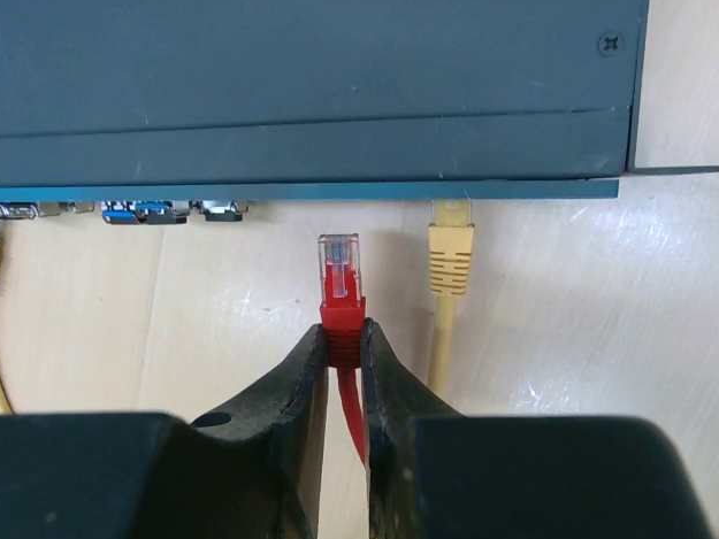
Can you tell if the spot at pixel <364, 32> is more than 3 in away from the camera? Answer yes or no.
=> yes
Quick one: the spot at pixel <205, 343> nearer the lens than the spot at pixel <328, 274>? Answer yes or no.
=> no
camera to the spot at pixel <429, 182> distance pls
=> Depth: 4.6 in.
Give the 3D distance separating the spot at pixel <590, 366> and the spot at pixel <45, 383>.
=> 9.5 in or so.
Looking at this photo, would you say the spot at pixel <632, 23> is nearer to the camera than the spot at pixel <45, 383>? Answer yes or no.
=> yes
